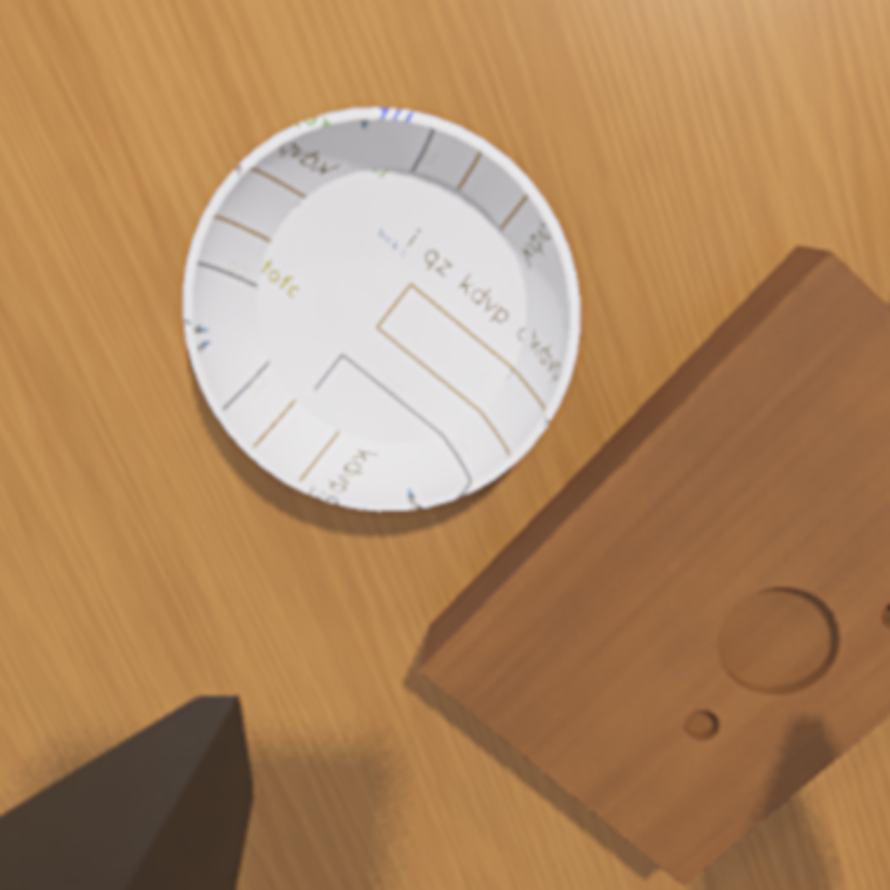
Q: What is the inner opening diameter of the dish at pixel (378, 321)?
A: About 72 mm.
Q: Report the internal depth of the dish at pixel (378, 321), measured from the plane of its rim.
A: About 16 mm.
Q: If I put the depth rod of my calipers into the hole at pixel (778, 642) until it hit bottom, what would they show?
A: About 4 mm.
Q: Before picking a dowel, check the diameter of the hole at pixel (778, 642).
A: About 24 mm.
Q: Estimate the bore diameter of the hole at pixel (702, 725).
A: About 7 mm.
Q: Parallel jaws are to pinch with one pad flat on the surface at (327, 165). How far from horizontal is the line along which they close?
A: About 34°.
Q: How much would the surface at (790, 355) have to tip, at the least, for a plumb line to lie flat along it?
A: About 90°.
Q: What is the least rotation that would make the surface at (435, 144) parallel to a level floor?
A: About 64°.
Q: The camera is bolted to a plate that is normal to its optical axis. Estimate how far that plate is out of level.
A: About 16°.
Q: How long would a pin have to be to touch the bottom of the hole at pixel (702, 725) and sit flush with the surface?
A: About 3 mm.
